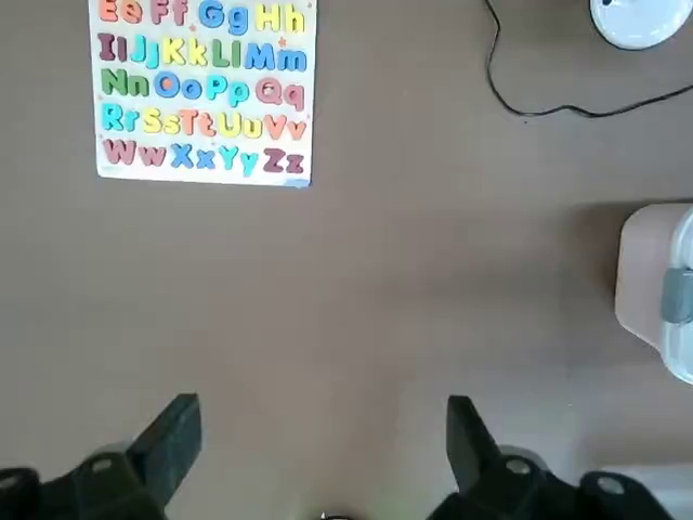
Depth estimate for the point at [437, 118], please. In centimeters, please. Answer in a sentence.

Measured from the camera, the point at [437, 118] is 58.9 cm away.

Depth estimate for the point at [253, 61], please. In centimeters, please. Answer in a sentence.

Measured from the camera, the point at [253, 61] is 56.6 cm away.

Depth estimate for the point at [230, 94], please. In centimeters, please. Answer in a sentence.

Measured from the camera, the point at [230, 94] is 57.3 cm away.

